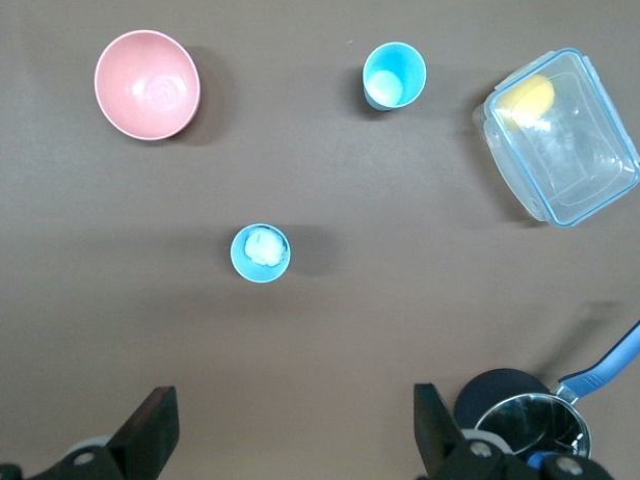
From the look of it, pixel (560, 59) is 503 millimetres from the camera.
The estimated depth of pixel (603, 409) from the camera is 632 millimetres.
Pixel (446, 282) and pixel (603, 409) are 337 millimetres apart.
Seen from the camera, pixel (144, 172) lies at a depth of 584 millimetres.
